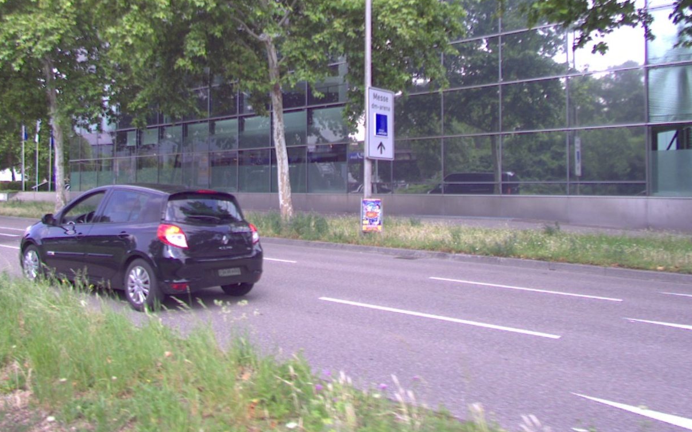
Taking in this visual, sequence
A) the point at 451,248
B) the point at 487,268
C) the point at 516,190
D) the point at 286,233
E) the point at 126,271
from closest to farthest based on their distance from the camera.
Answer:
the point at 286,233, the point at 126,271, the point at 487,268, the point at 451,248, the point at 516,190

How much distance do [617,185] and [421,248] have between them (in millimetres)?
10790

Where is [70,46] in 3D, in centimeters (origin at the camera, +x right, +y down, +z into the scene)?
(-980, -584, 1915)

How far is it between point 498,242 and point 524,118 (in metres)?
19.6

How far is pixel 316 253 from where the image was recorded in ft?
15.9

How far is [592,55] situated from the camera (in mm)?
25985

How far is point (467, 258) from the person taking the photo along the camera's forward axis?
517 inches

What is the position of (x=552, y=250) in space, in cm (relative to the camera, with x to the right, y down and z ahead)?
(444, 70, 1302)

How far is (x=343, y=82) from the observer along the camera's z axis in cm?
1533

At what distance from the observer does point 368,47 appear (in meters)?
15.7

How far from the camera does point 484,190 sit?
952 inches

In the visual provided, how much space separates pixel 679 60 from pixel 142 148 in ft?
130

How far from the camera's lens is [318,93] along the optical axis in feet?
56.8

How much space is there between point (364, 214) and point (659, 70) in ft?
42.7

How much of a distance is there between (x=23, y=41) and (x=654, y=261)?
21.1 metres

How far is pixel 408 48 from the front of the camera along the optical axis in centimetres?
1614

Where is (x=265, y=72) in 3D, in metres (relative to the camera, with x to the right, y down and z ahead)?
(-3.09, -5.34, 21.35)

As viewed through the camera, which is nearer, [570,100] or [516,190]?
[516,190]

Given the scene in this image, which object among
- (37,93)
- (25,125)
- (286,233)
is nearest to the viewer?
(286,233)

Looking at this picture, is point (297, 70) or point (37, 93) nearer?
point (297, 70)

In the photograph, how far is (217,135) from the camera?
151ft

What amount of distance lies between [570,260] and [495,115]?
23200mm

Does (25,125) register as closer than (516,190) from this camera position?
No
